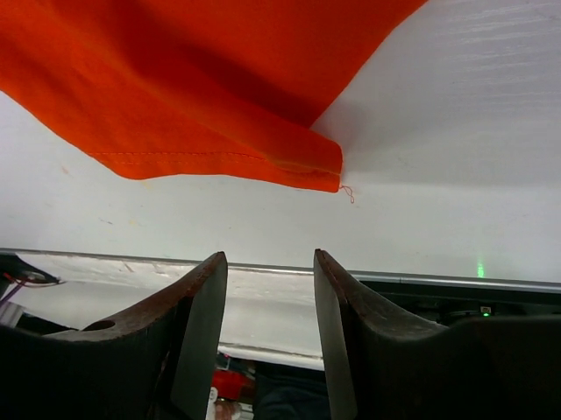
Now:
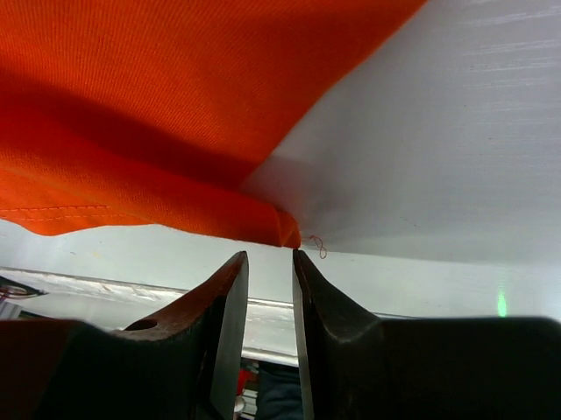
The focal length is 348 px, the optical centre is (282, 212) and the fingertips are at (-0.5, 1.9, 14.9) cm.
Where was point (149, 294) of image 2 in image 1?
[168, 270]
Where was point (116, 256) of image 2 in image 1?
[150, 223]
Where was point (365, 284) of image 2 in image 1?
[374, 236]
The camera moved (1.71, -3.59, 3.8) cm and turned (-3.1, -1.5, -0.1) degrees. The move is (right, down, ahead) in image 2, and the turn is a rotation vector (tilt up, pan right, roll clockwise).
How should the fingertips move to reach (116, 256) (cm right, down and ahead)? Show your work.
Match in image 1: (150, 223)
Lens distortion: small
Corrected for the turn = (150, 223) rotated by (3.1, 1.5, 0.1) degrees = (160, 204)
Parallax in y = 204 - 256 = -52 px
Pixels from centre = 204 - 212 = -8 px
Depth = (focal length × move down - pixels from centre × move ahead) / parallax = (348 × (-3.59) - (-8) × 3.8) / (-52) = (-1249.32 - (-30.4)) / (-52) = -1218.92 / (-52) = 23.4 cm
Right of the camera = (x - centre x) × depth / focal length = (116 - 282) × 23.4 / 348 = -11.2 cm
Down from the camera = (y - centre y) × depth / focal length = (256 - 212) × 23.4 / 348 = 3.0 cm
Offset = (right, down, depth) - fingertips = (-11.2, 3.0, 23.4) - (-0.5, 1.9, 14.9) = (-10.7, 1.1, 8.5) cm
Is that point where the fingertips would close? no
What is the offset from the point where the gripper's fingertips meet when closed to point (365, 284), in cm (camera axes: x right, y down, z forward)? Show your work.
Match in image 1: (374, 236)
Lens distortion: small
Corrected for the turn = (374, 236) rotated by (3.1, 1.5, 0.1) degrees = (384, 217)
Parallax in y = 217 - 284 = -67 px
Pixels from centre = 217 - 212 = 5 px
Depth = (focal length × move down - pixels from centre × move ahead) / parallax = (348 × (-3.59) - 5 × 3.8) / (-67) = (-1249.32 - 19) / (-67) = -1268.32 / (-67) = 18.9 cm
Right of the camera = (x - centre x) × depth / focal length = (365 - 282) × 18.9 / 348 = 4.5 cm
Down from the camera = (y - centre y) × depth / focal length = (284 - 212) × 18.9 / 348 = 3.9 cm
Offset = (right, down, depth) - fingertips = (4.5, 3.9, 18.9) - (-0.5, 1.9, 14.9) = (5.0, 2.0, 4.0) cm
Is that point where the fingertips would close? no
